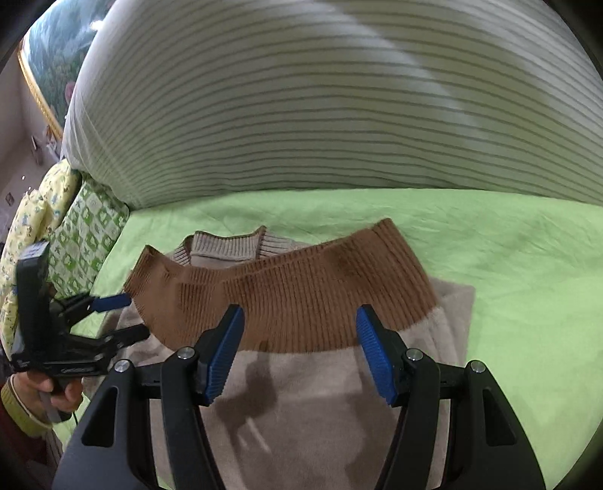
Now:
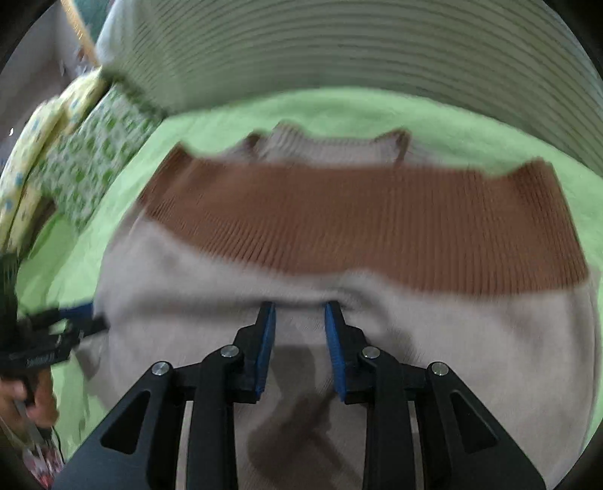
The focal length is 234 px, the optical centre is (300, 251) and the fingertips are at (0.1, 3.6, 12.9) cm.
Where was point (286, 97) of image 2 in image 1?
[203, 205]
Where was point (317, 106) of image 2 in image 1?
[220, 212]
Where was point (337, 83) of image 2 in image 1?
[234, 190]
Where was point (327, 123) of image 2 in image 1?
[229, 225]
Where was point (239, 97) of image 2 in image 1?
[177, 200]
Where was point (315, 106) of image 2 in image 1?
[219, 213]
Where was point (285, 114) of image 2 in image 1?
[205, 218]
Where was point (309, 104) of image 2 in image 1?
[215, 211]
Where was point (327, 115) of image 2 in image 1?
[228, 219]
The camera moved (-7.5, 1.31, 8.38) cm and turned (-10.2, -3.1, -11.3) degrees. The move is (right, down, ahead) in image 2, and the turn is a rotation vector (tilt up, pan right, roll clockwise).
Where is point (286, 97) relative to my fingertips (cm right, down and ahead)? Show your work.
Match in image 1: (203, 205)
Lens distortion: too large to triangulate
Depth ≈ 18.5 cm
Right of the camera ≈ -1.2 cm
Down from the camera ≈ -14.5 cm
From the fingertips = (right, down, depth) − fingertips = (-1.2, -14.5, 18.5) − (0.1, 3.6, 12.9) = (-1.3, -18.1, 5.6) cm
Between the fingers? no
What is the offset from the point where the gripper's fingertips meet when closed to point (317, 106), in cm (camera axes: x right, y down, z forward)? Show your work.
Match in image 1: (220, 212)
Lens distortion: too large to triangulate
Depth ≈ 16.7 cm
Right of the camera ≈ 1.4 cm
Down from the camera ≈ -12.1 cm
From the fingertips = (right, down, depth) − fingertips = (1.4, -12.1, 16.7) − (0.1, 3.6, 12.9) = (1.3, -15.7, 3.8) cm
Between the fingers? no
